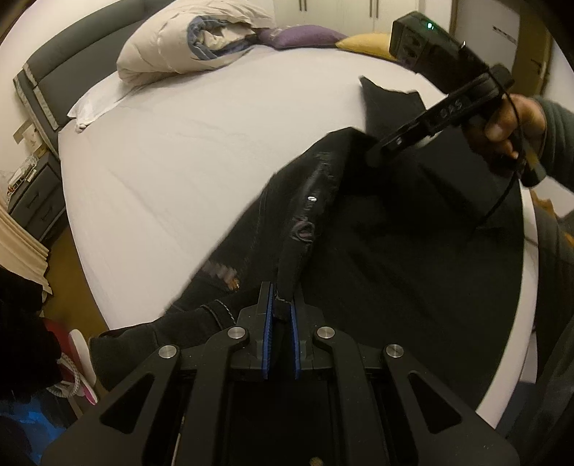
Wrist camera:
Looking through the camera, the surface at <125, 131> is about 56.1 cm away.
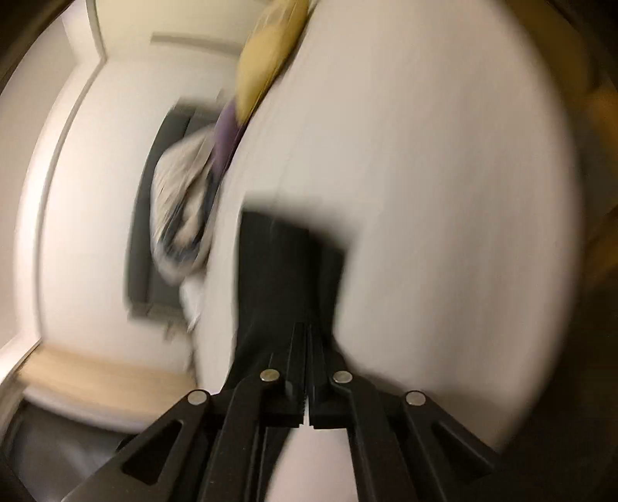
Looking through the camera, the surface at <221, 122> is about 88.7 cm away.
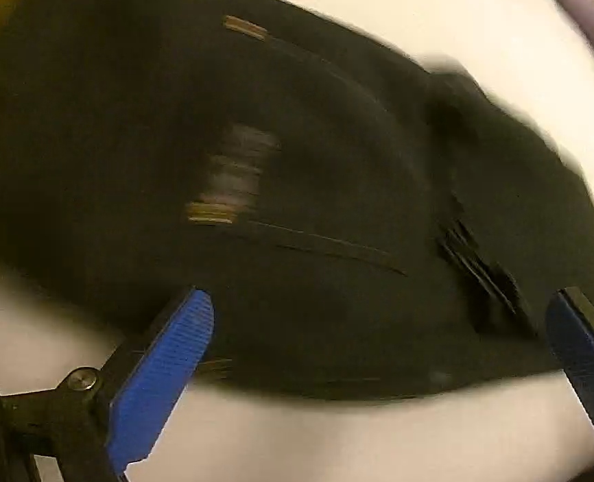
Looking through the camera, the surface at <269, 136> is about 20.7 cm away.
